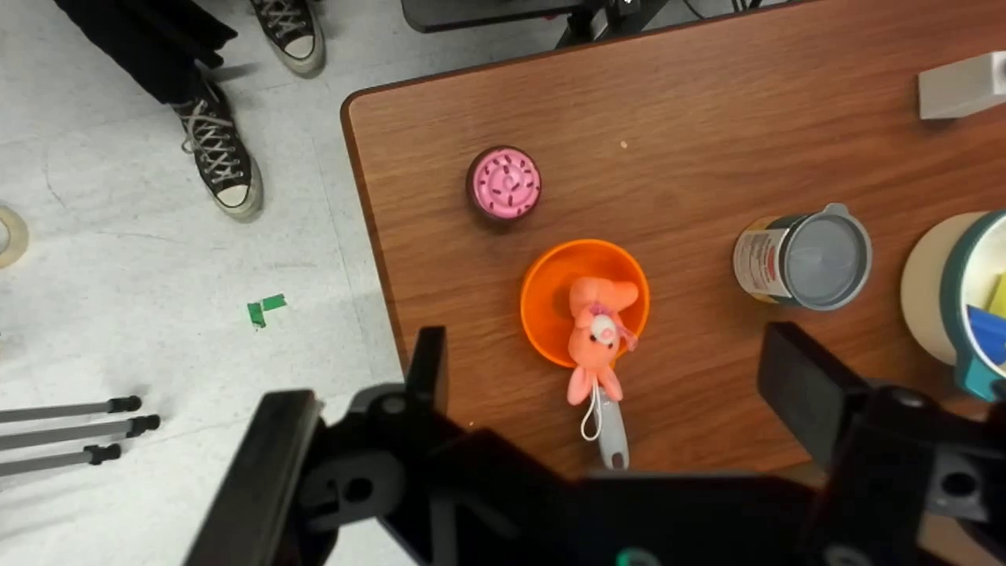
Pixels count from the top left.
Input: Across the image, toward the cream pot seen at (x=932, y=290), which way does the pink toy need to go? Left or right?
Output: Right.
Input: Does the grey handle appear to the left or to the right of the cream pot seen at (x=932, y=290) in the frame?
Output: Left.
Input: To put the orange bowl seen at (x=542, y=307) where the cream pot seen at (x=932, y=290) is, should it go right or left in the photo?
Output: Right.
